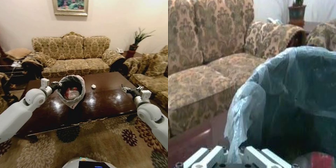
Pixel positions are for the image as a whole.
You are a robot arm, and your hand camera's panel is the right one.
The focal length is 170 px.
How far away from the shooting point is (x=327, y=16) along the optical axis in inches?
132.98

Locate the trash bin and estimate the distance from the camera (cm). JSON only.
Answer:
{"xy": [316, 100], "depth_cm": 29.9}

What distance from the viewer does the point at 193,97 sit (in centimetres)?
124.0

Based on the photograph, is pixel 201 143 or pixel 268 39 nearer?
pixel 201 143

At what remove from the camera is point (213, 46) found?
6.218ft

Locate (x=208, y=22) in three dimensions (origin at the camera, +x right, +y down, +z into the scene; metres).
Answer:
(-0.480, -0.509, 1.849)

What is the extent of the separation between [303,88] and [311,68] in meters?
0.03

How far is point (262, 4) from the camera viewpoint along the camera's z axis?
8.839 ft

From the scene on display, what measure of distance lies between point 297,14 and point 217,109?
199.8 centimetres

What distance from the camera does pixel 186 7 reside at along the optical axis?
5.664 ft

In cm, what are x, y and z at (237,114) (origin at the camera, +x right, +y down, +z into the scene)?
(-1.8, 2.7, 21.0)

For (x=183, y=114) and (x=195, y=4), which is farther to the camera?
(x=195, y=4)

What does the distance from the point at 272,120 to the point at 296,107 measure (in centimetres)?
4.2

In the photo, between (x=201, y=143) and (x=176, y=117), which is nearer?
(x=201, y=143)

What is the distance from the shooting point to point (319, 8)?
348.1cm

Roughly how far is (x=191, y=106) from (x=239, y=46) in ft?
3.44

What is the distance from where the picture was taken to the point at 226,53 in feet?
6.55

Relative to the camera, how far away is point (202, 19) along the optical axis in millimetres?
1821
